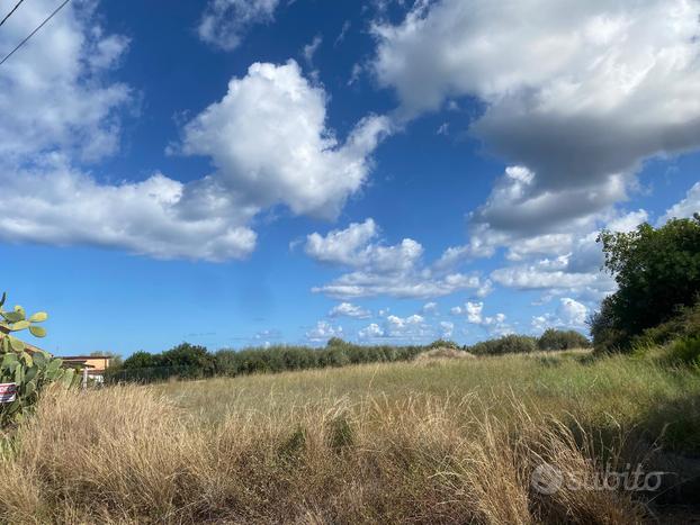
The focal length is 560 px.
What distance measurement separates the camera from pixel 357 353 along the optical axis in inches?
1890

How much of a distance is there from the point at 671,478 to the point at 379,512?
2726 millimetres

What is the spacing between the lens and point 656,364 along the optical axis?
13781 mm

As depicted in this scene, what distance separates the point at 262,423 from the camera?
7.23 meters

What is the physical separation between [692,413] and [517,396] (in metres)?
3.17

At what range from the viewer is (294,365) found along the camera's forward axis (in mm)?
41938

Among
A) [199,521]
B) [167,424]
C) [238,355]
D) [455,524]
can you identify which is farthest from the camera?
[238,355]

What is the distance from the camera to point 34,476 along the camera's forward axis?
6.79 m

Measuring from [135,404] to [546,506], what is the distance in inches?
292

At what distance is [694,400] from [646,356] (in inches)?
351

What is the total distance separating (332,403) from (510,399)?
9.30 feet

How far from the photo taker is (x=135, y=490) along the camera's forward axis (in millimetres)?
6215

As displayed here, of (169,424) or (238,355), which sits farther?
(238,355)

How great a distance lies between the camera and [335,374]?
25781 mm

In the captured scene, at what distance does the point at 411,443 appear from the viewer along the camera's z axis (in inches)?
238

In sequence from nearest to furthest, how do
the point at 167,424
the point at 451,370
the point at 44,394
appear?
the point at 167,424, the point at 44,394, the point at 451,370

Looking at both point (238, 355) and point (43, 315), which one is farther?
point (238, 355)

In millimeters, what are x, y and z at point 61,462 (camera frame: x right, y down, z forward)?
(-3622, 2513, 7078)

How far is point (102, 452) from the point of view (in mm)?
6805

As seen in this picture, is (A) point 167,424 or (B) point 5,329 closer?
(A) point 167,424

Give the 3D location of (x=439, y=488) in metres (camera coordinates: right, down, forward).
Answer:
(0.82, 2.08, 5.20)

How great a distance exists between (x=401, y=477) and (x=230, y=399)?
10711mm

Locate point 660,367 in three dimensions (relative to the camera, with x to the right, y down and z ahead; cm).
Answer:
(709, 239, 1291)
